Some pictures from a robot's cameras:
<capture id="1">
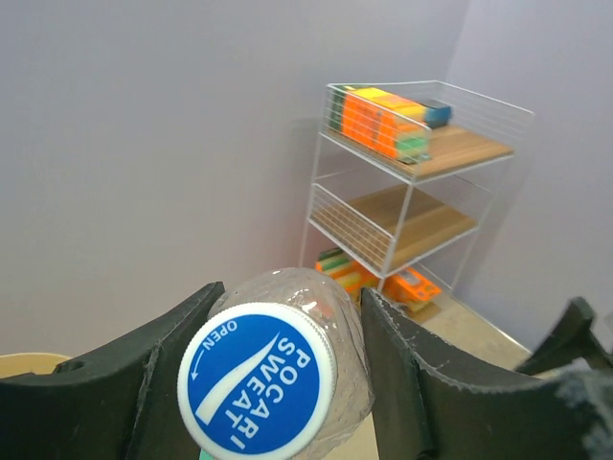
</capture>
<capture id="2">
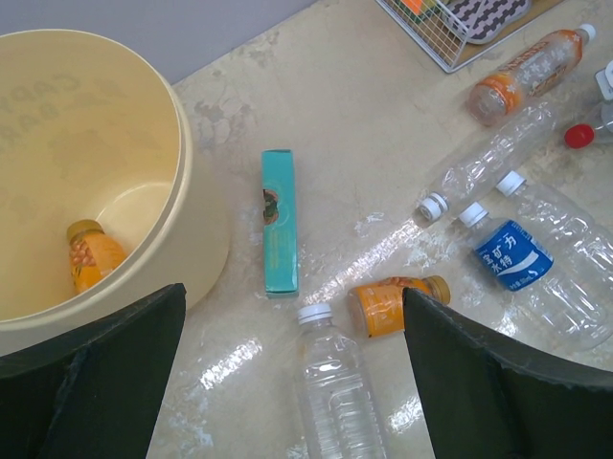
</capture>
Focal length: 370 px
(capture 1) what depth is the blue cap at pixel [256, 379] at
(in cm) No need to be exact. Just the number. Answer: 8
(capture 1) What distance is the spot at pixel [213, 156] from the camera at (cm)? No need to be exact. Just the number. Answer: 57
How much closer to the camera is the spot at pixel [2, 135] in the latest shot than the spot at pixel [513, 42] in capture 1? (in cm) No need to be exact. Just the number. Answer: 38
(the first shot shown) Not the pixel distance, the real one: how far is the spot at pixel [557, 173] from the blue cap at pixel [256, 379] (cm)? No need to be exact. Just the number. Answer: 84
